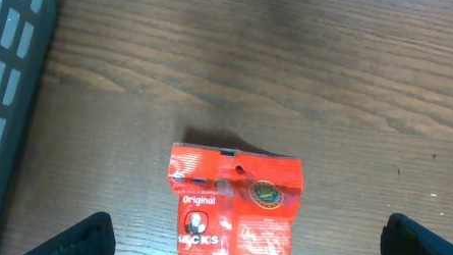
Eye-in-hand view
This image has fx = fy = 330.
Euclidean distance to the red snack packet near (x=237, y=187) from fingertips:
16.2 cm
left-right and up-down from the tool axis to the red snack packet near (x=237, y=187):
0.6 cm left; 9.1 cm down
